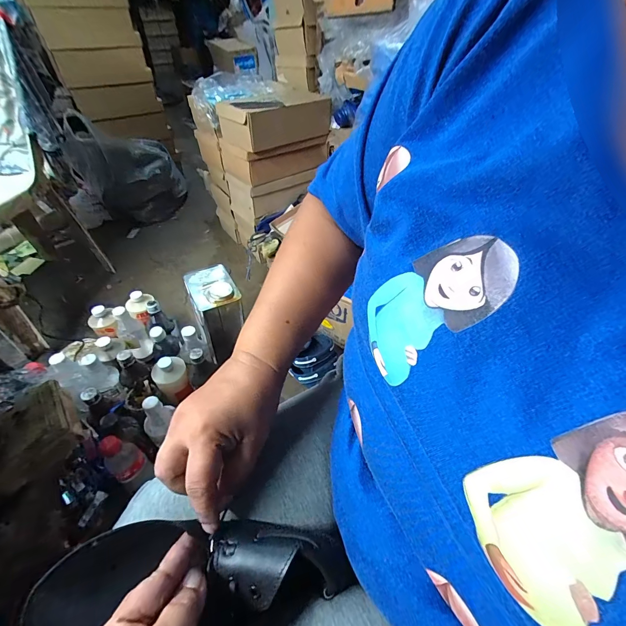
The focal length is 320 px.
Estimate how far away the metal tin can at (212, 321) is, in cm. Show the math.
Opposite edges: (193, 271), (220, 365)
Actual size ≈ 26.5 cm
Size in pixels = √((220 − 193)² + (365 − 271)²) = 98 px
Depth = focal length × actual size / size in pixels = 320 × 26.5 / 98 = 86.5 cm
